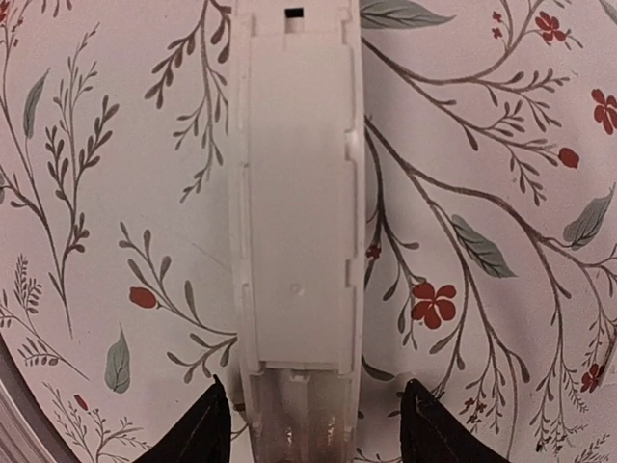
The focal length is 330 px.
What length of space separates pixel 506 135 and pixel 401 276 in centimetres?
5.3

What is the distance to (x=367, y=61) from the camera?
84mm

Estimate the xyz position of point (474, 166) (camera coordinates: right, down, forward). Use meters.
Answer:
(0.048, -0.018, 0.086)

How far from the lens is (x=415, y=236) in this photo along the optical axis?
0.089 metres

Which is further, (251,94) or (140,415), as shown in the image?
(140,415)

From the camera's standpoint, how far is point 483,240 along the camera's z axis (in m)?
0.088

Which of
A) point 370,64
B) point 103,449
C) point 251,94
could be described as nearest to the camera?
point 251,94

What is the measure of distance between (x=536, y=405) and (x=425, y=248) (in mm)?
83

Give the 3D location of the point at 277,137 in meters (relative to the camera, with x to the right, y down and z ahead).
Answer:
(-0.007, -0.019, 0.065)

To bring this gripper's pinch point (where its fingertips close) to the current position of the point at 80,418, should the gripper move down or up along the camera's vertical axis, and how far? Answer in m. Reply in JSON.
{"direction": "down", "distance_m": 0.033}

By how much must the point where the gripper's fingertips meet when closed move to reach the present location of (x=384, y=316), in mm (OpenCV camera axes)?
(20, -27, -1)

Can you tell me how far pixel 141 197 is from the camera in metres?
0.093

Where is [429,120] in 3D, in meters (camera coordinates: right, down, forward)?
(0.034, -0.031, 0.085)

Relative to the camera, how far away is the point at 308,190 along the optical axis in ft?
0.215

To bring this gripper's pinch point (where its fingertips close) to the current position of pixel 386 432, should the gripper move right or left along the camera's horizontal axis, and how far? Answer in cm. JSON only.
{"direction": "right", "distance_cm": 2.5}

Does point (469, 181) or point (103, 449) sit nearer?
point (469, 181)

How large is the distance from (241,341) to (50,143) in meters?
0.101

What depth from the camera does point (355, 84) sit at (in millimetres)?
63

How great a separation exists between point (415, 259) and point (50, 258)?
0.423 feet

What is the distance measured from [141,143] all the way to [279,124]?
5.4 cm

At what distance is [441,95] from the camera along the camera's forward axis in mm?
84

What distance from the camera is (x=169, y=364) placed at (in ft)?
0.324

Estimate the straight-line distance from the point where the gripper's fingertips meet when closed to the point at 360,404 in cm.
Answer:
1.6

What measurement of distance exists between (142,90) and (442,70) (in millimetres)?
92

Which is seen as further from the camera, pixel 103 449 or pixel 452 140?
pixel 103 449

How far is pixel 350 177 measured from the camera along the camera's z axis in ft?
0.212

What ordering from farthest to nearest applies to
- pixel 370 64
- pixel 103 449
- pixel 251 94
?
pixel 103 449 > pixel 370 64 > pixel 251 94
